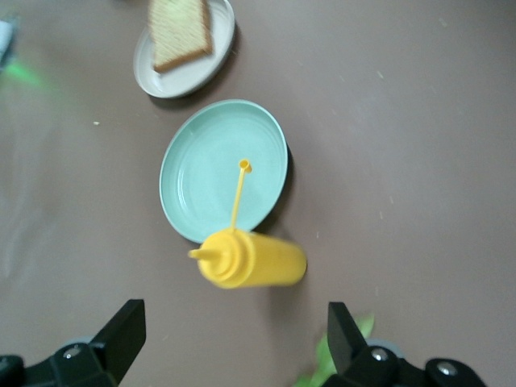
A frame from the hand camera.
the yellow squeeze bottle relative to the jaws, all three axes please
Measure in inches.
Left 0.3 inches, then up 0.2 inches, then forward 2.7 inches.
